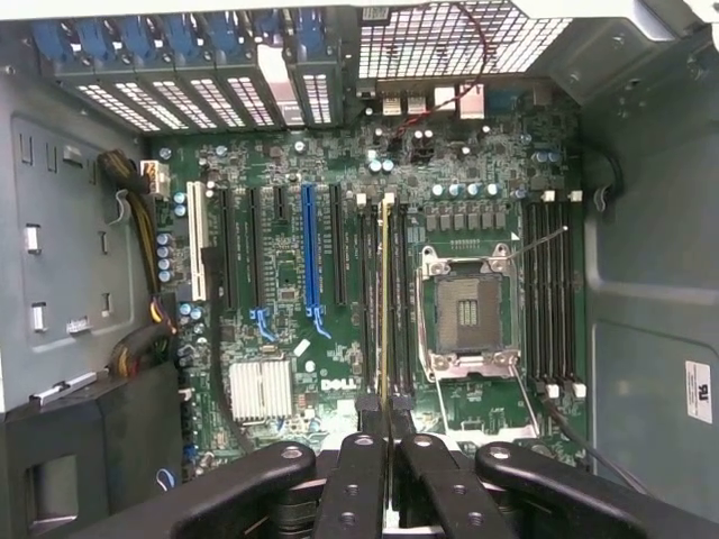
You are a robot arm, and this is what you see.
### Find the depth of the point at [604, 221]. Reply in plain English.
Depth: 31.5 cm.

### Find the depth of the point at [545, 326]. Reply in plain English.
Depth: 33.4 cm.

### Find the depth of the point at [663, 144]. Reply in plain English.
Depth: 24.7 cm.

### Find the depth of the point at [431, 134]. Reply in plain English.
Depth: 32.0 cm.

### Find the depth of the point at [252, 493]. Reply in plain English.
Depth: 8.7 cm.

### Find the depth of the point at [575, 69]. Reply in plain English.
Depth: 25.7 cm.

